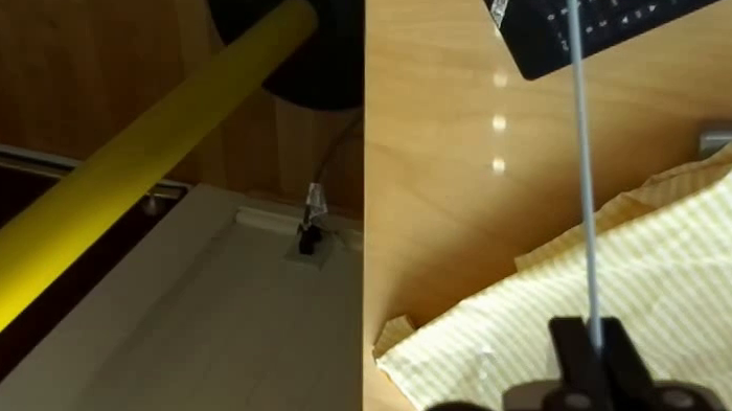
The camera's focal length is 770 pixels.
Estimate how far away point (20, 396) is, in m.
1.11
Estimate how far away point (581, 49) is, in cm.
40.3
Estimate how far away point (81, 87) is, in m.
1.56
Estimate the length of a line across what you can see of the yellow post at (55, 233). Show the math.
Actual span ≈ 6.5 cm
Endpoints: (29, 206), (77, 257)
Span in pixels = √((77 - 29)² + (257 - 206)²) = 70 px
